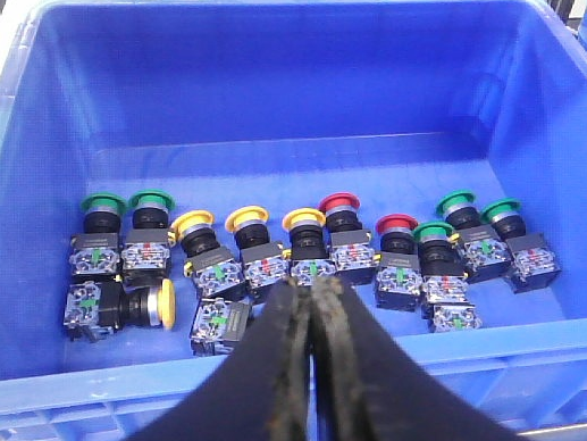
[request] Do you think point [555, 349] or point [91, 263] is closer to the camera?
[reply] point [555, 349]
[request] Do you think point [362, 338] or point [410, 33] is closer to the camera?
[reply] point [362, 338]
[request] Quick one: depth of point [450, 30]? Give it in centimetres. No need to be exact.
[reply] 49
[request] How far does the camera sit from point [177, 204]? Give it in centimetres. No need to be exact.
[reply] 51
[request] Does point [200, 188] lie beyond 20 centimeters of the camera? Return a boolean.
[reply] true
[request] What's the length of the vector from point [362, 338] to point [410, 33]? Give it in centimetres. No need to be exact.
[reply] 45
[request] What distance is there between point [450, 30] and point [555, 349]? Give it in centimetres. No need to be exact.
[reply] 31
